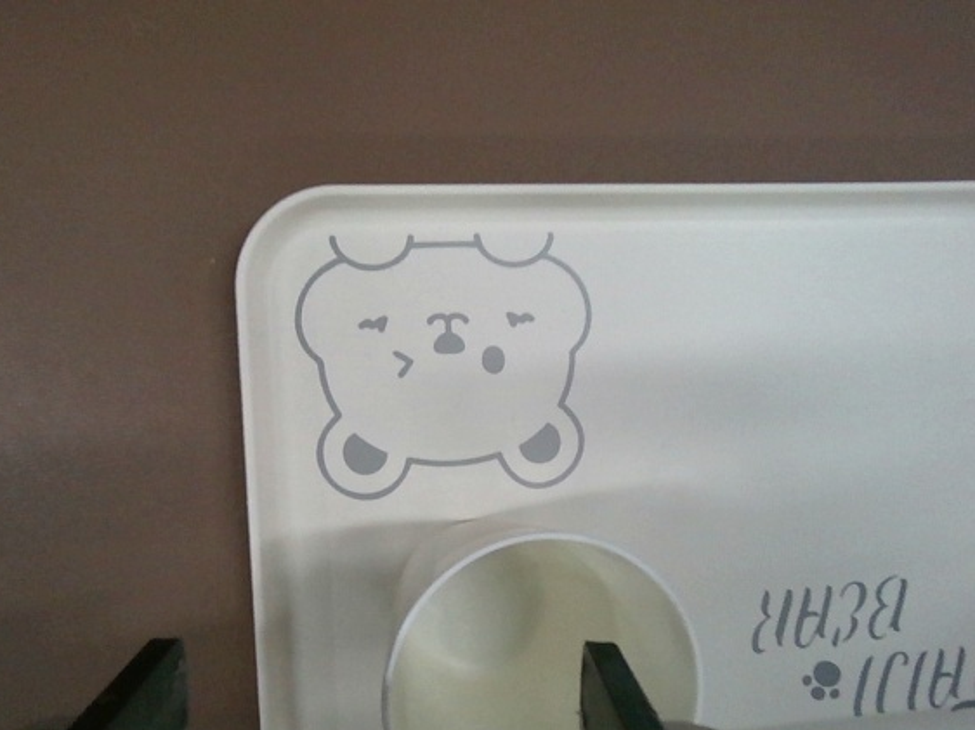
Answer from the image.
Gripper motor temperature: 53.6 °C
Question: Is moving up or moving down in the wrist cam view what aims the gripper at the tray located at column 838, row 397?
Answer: Up in the wrist-cam view.

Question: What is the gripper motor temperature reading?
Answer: 53.6 °C

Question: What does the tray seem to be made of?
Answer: Probably plastic

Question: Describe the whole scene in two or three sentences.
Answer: A white tray with rounded corners lies on a plain brown surface, decorated with a grey line drawing of a winking bear's face and some grey lettering, all upside down from this view. A pale, round, open-topped cup stands on the tray near the bottom of the picture. Two dark gripper fingers reach in from the bottom edge, one of them in front of the cup's opening.

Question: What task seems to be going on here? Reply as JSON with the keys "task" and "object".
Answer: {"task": "possibly grasping or placing", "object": "cup"}

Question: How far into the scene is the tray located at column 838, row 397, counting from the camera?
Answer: 254 mm or so.

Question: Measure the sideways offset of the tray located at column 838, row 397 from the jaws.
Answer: 167 mm to the right or so.

